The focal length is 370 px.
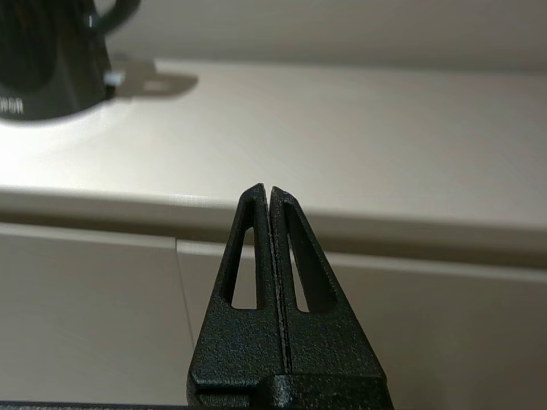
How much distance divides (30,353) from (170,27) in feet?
1.510

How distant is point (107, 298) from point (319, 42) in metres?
0.399

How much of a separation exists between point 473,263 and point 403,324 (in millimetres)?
83

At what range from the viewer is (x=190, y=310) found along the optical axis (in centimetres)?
34.8

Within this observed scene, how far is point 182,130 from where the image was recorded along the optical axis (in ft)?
1.147

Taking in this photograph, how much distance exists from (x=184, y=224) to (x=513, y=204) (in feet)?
0.811

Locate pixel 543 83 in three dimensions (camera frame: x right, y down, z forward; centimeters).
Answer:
(30.0, -13.6, 44.4)

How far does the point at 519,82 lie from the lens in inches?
17.53

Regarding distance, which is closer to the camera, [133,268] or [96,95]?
[133,268]

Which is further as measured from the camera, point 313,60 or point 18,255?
point 313,60

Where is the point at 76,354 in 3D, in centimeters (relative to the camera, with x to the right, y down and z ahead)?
(-24.2, 18.4, 42.7)

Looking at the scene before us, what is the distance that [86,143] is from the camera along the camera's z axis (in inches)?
12.84

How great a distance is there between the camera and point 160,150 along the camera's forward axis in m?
0.323

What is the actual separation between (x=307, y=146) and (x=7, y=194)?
0.255 metres

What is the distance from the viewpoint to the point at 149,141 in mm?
333

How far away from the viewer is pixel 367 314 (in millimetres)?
335

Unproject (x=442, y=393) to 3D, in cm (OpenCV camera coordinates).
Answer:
(18.5, 20.8, 42.1)

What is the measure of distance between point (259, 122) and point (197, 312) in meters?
0.195

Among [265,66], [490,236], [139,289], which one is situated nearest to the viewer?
[490,236]

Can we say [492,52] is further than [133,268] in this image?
Yes

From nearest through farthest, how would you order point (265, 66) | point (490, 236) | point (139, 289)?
point (490, 236)
point (139, 289)
point (265, 66)

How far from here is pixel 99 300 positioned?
346 mm

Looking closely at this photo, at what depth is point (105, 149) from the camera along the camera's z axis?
321 mm
